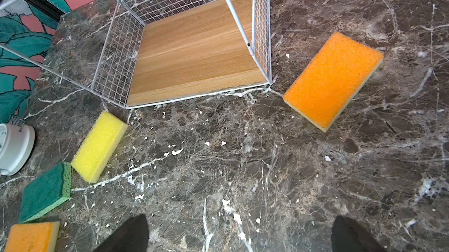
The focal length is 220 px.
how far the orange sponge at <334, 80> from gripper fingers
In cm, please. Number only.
24.6

